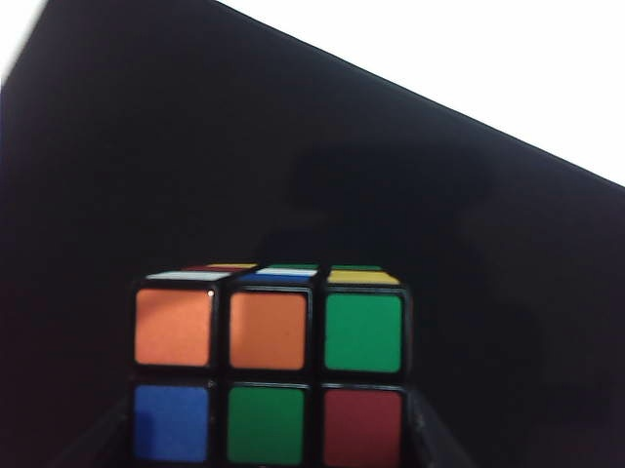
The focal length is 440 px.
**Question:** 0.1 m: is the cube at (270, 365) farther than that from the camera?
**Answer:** Nope

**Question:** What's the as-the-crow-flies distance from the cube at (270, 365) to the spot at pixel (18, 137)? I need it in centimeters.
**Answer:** Around 19.6 cm, point to point.

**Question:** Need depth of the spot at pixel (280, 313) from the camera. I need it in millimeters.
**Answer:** It's roughly 87 mm from the lens.

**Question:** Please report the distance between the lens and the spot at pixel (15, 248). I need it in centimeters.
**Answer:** 20.7 cm or so.

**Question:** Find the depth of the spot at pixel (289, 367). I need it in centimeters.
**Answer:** About 8.6 cm.

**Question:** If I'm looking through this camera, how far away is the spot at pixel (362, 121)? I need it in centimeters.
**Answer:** That's 19.4 cm.

